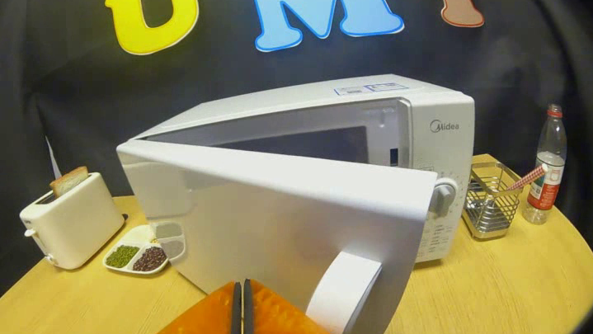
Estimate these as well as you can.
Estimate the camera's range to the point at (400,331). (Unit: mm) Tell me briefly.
The distance between the lens and the point at (400,331) is 230 millimetres.
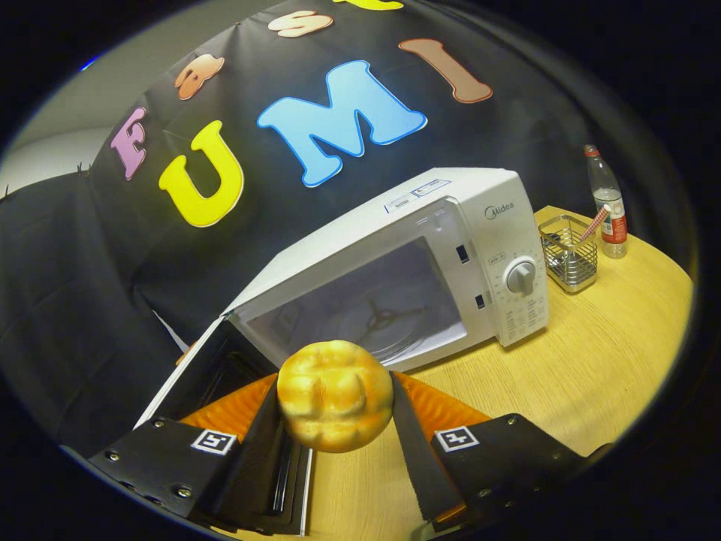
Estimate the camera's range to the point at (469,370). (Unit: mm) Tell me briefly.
The distance between the lens and the point at (469,370) is 284 millimetres.
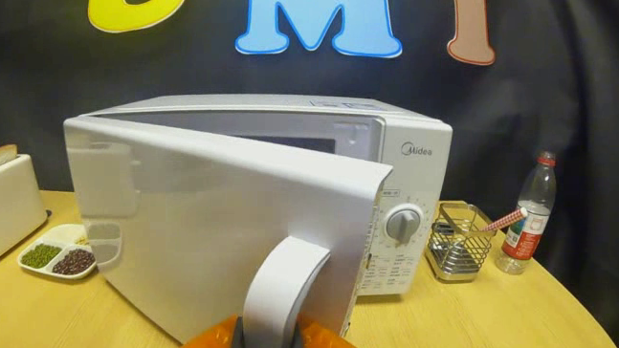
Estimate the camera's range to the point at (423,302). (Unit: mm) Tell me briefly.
The distance between the lens and the point at (423,302) is 352 millimetres.
